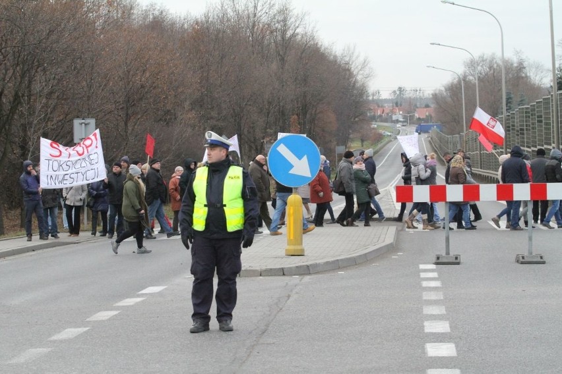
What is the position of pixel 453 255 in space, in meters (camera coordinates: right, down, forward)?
(2.64, 1.05, 13.12)

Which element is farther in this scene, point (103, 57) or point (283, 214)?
point (103, 57)

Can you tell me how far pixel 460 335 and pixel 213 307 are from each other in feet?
9.84

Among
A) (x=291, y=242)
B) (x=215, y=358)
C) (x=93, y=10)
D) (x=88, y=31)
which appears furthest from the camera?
(x=93, y=10)

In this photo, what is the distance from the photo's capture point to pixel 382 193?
40.2m

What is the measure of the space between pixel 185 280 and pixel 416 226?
948 cm

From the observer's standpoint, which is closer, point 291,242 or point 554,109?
point 291,242

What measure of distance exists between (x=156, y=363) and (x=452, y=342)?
2.47 m

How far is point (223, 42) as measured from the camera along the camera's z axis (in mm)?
55594

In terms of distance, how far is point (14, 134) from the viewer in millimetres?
32281

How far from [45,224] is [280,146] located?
28.6 ft

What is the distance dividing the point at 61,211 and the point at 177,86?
9152 mm

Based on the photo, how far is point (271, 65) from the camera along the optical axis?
67375mm

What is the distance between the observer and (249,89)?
5866 centimetres

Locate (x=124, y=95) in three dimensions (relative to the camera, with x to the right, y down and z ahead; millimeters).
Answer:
(-6768, -3975, 37062)

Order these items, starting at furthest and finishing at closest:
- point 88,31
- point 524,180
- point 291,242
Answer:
point 88,31, point 524,180, point 291,242

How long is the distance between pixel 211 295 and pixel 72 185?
12.8 meters

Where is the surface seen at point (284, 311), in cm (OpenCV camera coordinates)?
(4, 131, 902)

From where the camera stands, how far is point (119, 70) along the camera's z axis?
120 feet

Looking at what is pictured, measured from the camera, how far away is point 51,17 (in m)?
26.5

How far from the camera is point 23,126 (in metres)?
31.9

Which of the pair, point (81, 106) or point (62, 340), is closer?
point (62, 340)

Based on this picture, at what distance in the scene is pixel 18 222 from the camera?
35062 mm
